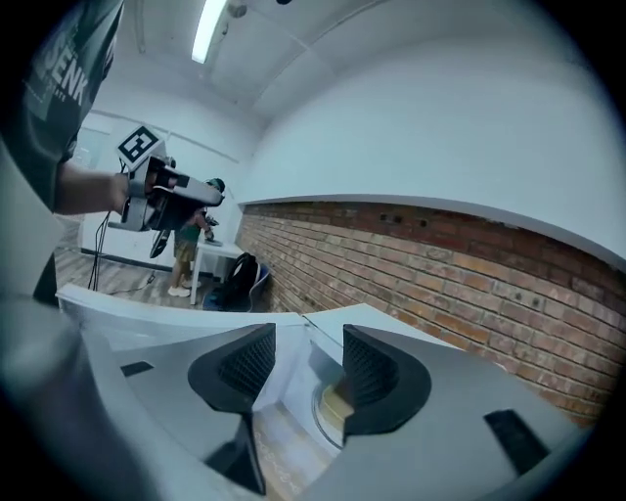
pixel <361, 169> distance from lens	0.666 metres
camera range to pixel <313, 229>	1.036 metres
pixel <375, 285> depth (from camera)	0.653 metres
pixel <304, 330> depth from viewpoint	0.230 metres
